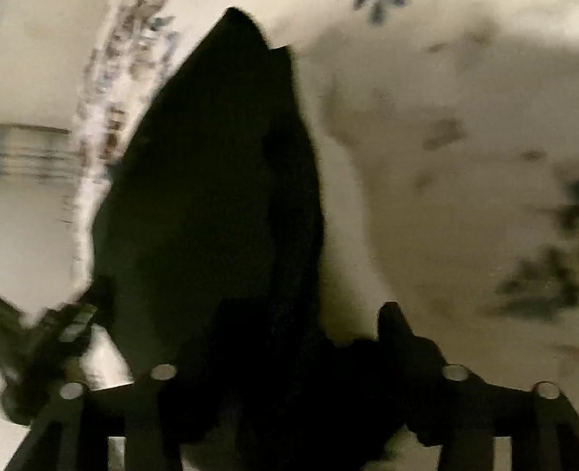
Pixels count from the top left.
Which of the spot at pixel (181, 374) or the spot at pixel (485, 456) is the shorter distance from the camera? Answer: spot at pixel (485, 456)
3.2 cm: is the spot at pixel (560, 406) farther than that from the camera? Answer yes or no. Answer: yes
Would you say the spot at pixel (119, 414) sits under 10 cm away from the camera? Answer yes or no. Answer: yes
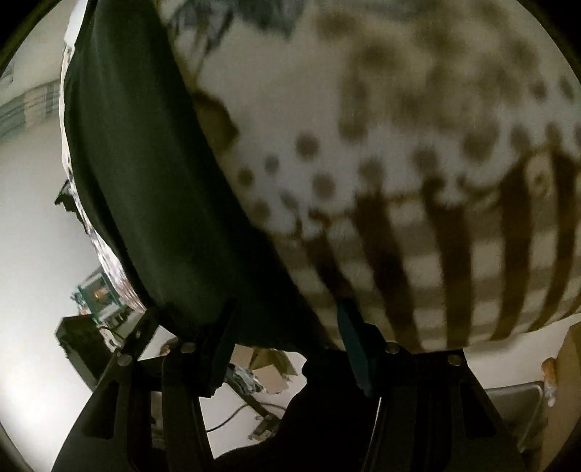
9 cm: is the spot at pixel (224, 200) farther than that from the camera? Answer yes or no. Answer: yes
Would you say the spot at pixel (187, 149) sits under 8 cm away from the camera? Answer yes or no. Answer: no
